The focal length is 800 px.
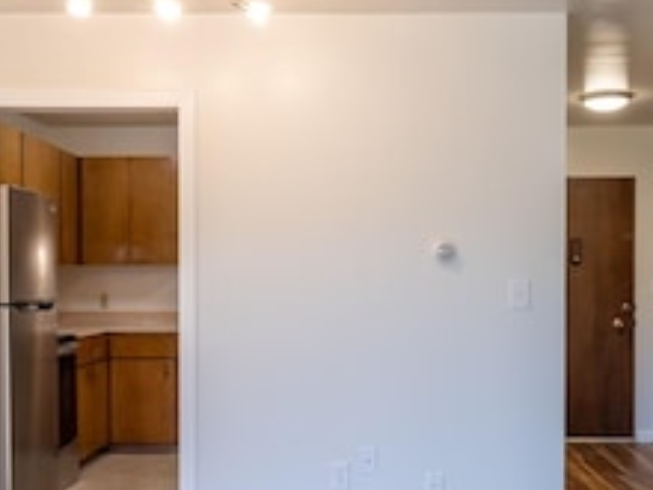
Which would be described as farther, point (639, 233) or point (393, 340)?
point (639, 233)

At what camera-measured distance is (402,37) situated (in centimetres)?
377

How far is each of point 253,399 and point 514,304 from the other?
4.30 feet

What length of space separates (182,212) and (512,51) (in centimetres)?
171

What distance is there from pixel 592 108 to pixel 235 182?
290 cm

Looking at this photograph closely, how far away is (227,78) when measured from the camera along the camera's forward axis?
383cm

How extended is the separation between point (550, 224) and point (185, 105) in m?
1.80

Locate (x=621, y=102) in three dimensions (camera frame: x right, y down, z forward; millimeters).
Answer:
(1964, -932, 5221)

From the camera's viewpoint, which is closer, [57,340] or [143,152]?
[57,340]

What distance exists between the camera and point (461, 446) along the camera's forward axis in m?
3.68

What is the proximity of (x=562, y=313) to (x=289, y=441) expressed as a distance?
4.66 ft

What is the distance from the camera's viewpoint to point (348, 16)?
3788 mm

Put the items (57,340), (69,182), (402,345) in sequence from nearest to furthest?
(402,345) → (57,340) → (69,182)

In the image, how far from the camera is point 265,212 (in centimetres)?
379

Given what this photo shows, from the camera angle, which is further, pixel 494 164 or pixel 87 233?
pixel 87 233

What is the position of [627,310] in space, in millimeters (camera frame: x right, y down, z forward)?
(2463, 541, 6336)

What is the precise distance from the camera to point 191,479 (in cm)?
375

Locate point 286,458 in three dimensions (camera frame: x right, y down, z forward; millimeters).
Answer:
(-181, 1018, 3744)

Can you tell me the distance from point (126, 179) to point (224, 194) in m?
2.66

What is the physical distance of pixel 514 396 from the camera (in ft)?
12.1

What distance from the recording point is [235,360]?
3771 mm

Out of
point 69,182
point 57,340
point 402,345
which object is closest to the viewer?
point 402,345

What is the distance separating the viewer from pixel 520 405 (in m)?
3.67
